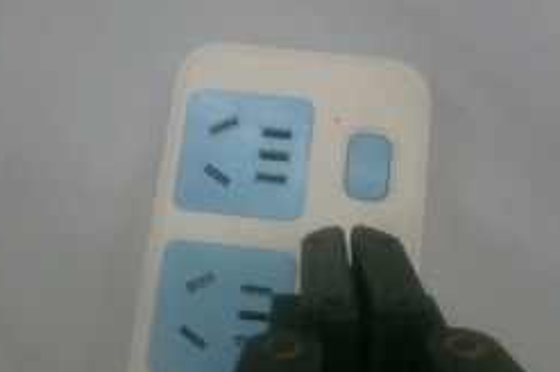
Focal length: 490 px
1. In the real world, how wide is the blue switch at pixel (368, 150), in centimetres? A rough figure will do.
1 centimetre
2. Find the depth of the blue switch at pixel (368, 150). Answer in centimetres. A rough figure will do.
13 centimetres
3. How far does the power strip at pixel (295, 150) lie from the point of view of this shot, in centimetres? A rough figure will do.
13 centimetres
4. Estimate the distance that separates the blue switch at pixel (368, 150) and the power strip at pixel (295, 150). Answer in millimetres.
19 millimetres
